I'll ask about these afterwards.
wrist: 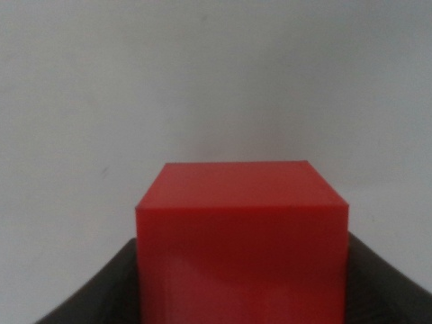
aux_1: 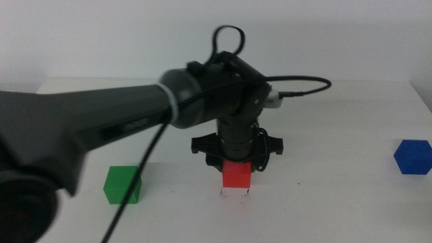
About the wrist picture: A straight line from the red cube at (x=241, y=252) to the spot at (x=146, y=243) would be 23 millimetres long.
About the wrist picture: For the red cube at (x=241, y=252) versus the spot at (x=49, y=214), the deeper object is the spot at (x=49, y=214).
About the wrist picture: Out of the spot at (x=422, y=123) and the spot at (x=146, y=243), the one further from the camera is the spot at (x=422, y=123).
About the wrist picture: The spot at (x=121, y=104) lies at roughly 171 millimetres from the camera.
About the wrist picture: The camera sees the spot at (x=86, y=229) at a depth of 177 millimetres.
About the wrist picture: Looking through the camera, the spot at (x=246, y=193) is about 111 millimetres away.
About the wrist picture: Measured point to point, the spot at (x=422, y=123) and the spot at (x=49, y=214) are 162 millimetres apart.
